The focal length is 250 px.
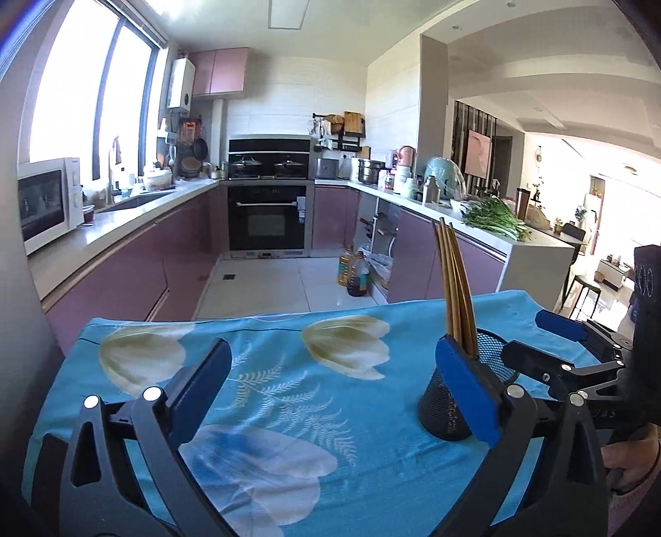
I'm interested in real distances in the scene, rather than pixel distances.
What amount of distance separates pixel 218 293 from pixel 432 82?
2.341 m

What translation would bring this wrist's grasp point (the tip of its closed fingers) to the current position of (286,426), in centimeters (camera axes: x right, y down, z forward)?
(-4.6, 12.6, 8.7)

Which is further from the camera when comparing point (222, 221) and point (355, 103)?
point (355, 103)

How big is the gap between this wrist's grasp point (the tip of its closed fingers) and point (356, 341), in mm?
232

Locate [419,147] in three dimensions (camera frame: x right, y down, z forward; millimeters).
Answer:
(651, -896, 1684)

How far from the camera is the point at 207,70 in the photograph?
1.758 m

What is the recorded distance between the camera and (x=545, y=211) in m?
3.492

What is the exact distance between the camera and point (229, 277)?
6.705 feet

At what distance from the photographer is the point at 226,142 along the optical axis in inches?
93.50

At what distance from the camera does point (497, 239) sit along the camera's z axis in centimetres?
72.7

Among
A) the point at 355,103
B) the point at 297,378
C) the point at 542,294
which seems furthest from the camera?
the point at 355,103

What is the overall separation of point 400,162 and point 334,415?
6.158ft

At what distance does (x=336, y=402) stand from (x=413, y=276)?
1.179 m

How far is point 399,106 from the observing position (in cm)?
184.0

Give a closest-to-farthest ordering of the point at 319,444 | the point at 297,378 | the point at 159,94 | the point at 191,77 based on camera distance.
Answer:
the point at 319,444 → the point at 297,378 → the point at 159,94 → the point at 191,77

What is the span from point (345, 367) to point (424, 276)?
3.363ft

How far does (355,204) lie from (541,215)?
1878mm

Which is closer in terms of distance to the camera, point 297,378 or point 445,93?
point 297,378

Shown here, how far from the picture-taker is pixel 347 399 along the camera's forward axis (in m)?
0.258

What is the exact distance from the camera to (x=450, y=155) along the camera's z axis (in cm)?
300.8

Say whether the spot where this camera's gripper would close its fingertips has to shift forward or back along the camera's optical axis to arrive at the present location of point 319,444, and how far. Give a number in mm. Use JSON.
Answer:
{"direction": "forward", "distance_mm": 71}

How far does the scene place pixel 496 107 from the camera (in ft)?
9.241

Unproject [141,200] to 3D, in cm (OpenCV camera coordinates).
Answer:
(-129.4, -44.9, 131.6)

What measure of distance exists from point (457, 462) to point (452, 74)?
3392mm

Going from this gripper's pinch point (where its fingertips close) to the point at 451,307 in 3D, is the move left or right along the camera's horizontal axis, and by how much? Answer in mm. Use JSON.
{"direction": "right", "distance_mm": 114}

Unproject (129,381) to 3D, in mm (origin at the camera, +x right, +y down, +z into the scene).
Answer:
(-251, 142, 214)

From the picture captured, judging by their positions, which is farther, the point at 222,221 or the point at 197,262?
the point at 222,221
